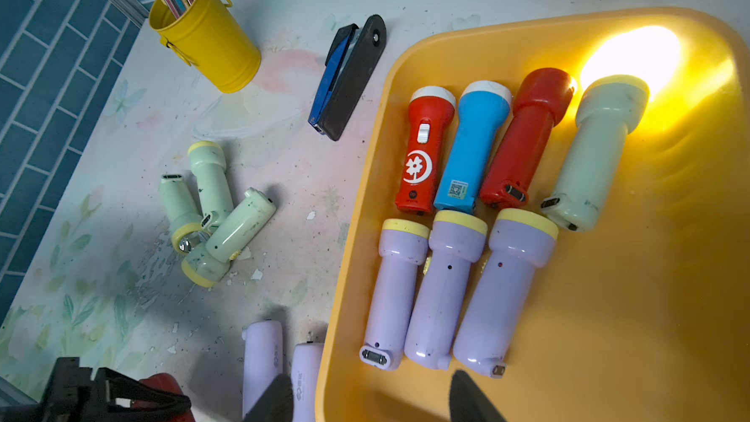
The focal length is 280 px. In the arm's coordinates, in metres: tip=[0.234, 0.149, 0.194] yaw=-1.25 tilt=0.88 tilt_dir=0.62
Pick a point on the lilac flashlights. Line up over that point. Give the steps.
Lilac flashlights: pixel (261, 357)
Going straight down, the gripper lands at: (428, 358)
Gap right in the image ≈ -0.161 m
Gap up in the image ≈ -0.003 m
Image right, in the arm's axes = (cos(yaw), sin(yaw)) = (cos(-1.25), sin(-1.25)) = (0.315, -0.949)
Image up, in the arm's axes = (-sin(yaw), cos(yaw)) = (0.949, 0.315)
Move = gap right · image right + gap up · image up = -0.161 · (0.315, -0.949) + (-0.003) · (0.949, 0.315) = (-0.054, 0.152) m
Target = tip + move = (0.234, 0.149) + (-0.054, 0.152) = (0.180, 0.301) m
Distance to move = √((-0.054)² + 0.152²) = 0.161 m
Lined up already (within 0.02 m)? 0.161 ≥ 0.02, so no
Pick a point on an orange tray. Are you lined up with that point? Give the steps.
Orange tray: pixel (633, 310)
Going straight down, the gripper lands at: (428, 358)
Gap right in the image ≈ 0.153 m
Gap up in the image ≈ 0.033 m
Image right, in the arm's axes = (cos(yaw), sin(yaw)) = (cos(-1.25), sin(-1.25)) = (0.315, -0.949)
Image up, in the arm's axes = (-sin(yaw), cos(yaw)) = (0.949, 0.315)
Move = gap right · image right + gap up · image up = 0.153 · (0.315, -0.949) + 0.033 · (0.949, 0.315) = (0.080, -0.135) m
Target = tip + move = (0.234, 0.149) + (0.080, -0.135) = (0.314, 0.014) m
Distance to move = √(0.080² + (-0.135)²) = 0.157 m
Lined up (within 0.02 m)? 0.157 ≥ 0.02, so no
